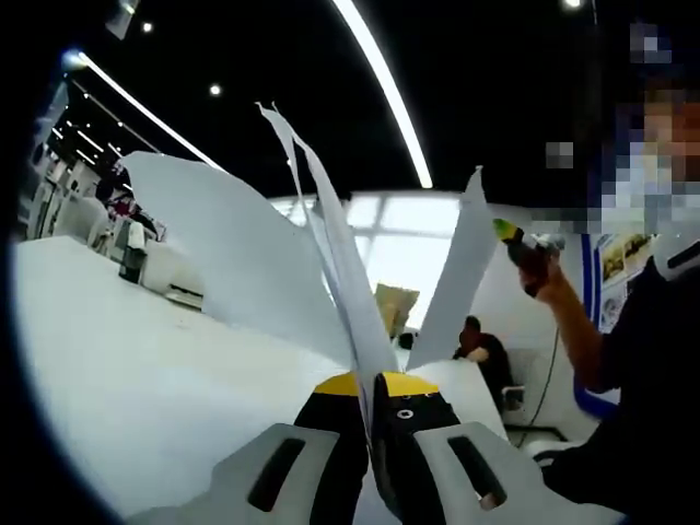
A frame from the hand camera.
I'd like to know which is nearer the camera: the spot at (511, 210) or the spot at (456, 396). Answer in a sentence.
The spot at (456, 396) is closer.
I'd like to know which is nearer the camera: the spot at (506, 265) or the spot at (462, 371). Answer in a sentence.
The spot at (462, 371) is closer.
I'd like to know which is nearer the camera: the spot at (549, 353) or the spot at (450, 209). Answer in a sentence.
The spot at (549, 353) is closer.
